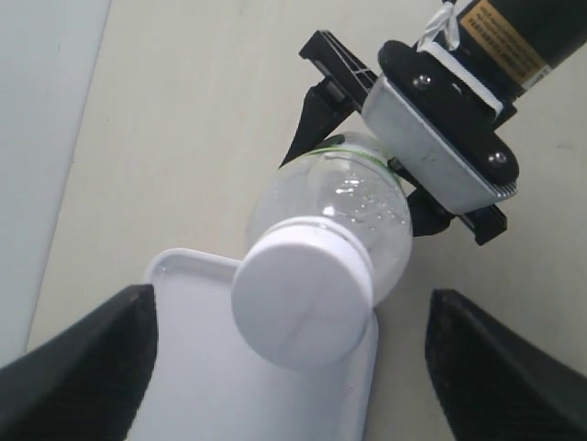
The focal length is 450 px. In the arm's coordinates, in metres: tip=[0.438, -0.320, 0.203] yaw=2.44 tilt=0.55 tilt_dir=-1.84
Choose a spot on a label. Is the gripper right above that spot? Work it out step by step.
Label: pixel (488, 27)
Spot straight below the gripper: (301, 319)
Offset right in the image ≈ 0.069 m
Offset up in the image ≈ 0.130 m
Image right, in the arm's axes = (cos(yaw), sin(yaw)) = (cos(2.44), sin(2.44)) = (-0.764, 0.645)
Image up, in the arm's axes = (-sin(yaw), cos(yaw)) = (-0.645, -0.764)
Move = offset right × image right + offset up × image up = 0.069 × (-0.764, 0.645) + 0.130 × (-0.645, -0.764) = (-0.137, -0.055) m
New position = tip + move = (0.438, -0.320) + (-0.137, -0.055) = (0.301, -0.375) m
Distance to move = √((-0.137)² + (-0.055)²) = 0.148 m
Lined up (within 0.02 m)? 0.148 ≥ 0.02, so no
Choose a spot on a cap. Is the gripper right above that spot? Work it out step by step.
Cap: pixel (303, 287)
Spot straight below the gripper: (301, 319)
Offset right in the image ≈ 0.001 m
Offset up in the image ≈ 0.008 m
Image right, in the arm's axes = (cos(yaw), sin(yaw)) = (cos(2.44), sin(2.44)) = (-0.764, 0.645)
Image up, in the arm's axes = (-sin(yaw), cos(yaw)) = (-0.645, -0.764)
Move = offset right × image right + offset up × image up = 0.001 × (-0.764, 0.645) + 0.008 × (-0.645, -0.764) = (-0.006, -0.005) m
New position = tip + move = (0.438, -0.320) + (-0.006, -0.005) = (0.432, -0.325) m
Distance to move = √((-0.006)² + (-0.005)²) = 0.008 m
Lined up (within 0.02 m)? 0.008 < 0.02, so yes
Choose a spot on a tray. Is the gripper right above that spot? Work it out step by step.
Tray: pixel (213, 390)
Spot straight below the gripper: (301, 319)
Offset right in the image ≈ -0.121 m
Offset up in the image ≈ -0.083 m
Image right, in the arm's axes = (cos(yaw), sin(yaw)) = (cos(2.44), sin(2.44)) = (-0.764, 0.645)
Image up, in the arm's axes = (-sin(yaw), cos(yaw)) = (-0.645, -0.764)
Move = offset right × image right + offset up × image up = -0.121 × (-0.764, 0.645) + (-0.083) × (-0.645, -0.764) = (0.146, -0.015) m
New position = tip + move = (0.438, -0.320) + (0.146, -0.015) = (0.584, -0.335) m
Distance to move = √(0.146² + (-0.015)²) = 0.147 m
Lined up (within 0.02 m)? 0.147 ≥ 0.02, so no
